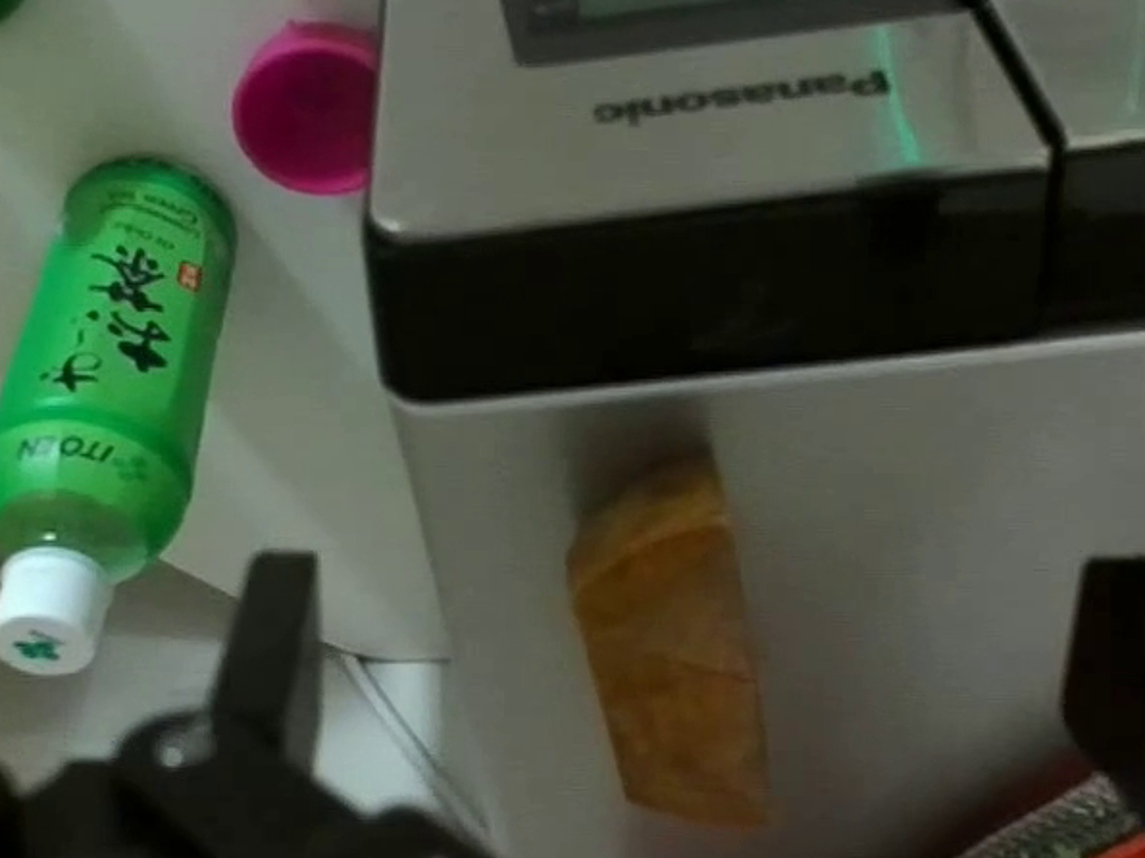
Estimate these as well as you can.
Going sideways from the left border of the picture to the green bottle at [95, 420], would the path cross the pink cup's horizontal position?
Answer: no
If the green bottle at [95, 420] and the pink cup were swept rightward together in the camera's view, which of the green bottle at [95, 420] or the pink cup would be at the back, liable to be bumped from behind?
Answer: the green bottle
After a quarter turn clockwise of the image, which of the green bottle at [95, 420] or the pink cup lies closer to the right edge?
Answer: the pink cup
